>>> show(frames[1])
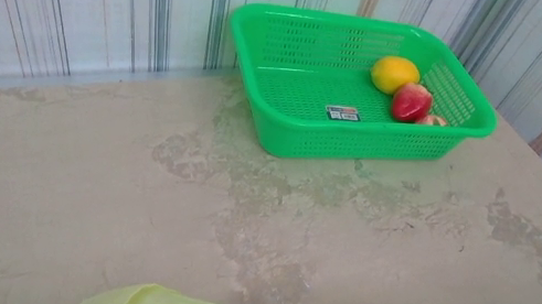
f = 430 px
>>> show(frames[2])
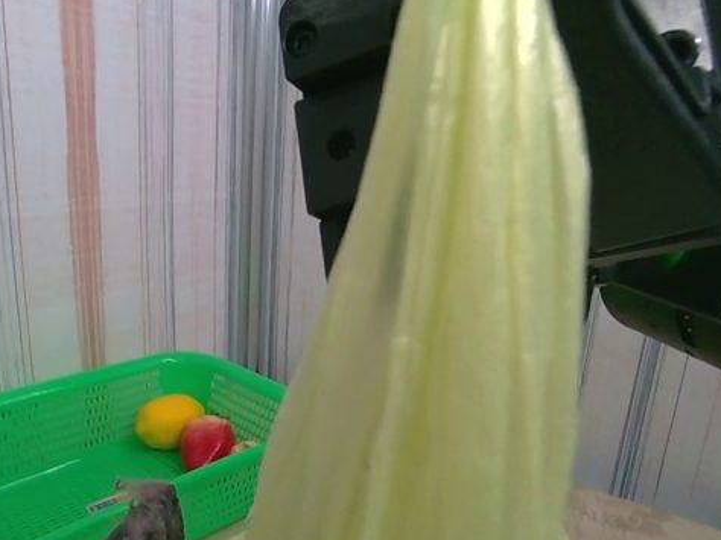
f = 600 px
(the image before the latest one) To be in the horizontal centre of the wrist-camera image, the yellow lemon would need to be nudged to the left.
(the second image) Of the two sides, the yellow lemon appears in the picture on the left.
